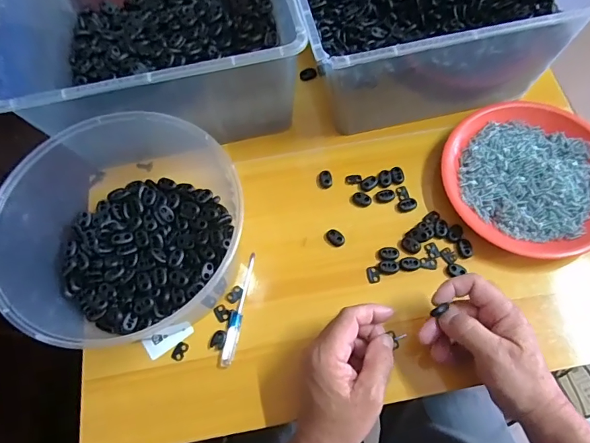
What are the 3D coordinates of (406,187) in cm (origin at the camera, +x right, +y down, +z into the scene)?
(13.0, -3.9, 48.7)

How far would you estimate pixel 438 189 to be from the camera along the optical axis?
480mm

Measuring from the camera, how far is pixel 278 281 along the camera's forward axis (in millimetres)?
461

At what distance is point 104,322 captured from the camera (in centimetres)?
43.6

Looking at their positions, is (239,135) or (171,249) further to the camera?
(239,135)

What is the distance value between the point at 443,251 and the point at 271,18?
354 mm

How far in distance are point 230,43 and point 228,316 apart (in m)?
0.33

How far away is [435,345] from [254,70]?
355mm

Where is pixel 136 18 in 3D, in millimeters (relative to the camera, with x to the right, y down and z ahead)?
(-203, -261, 579)

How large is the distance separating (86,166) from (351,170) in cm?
31.6

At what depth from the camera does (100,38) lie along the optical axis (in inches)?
22.70

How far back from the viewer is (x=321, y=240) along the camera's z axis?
0.47 m

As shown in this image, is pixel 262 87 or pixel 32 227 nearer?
pixel 32 227

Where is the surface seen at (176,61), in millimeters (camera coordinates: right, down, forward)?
(-140, -190, 529)

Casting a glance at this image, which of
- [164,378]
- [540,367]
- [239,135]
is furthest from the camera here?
[239,135]

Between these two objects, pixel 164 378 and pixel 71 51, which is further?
pixel 71 51

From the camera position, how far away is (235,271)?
1.512ft

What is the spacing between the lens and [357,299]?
444 millimetres

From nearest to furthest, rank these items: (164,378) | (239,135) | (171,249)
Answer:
(164,378), (171,249), (239,135)

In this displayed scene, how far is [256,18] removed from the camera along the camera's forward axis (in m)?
0.55

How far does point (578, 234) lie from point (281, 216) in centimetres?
32.0

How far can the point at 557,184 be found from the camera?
448 mm

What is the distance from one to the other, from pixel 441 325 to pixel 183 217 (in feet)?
0.97
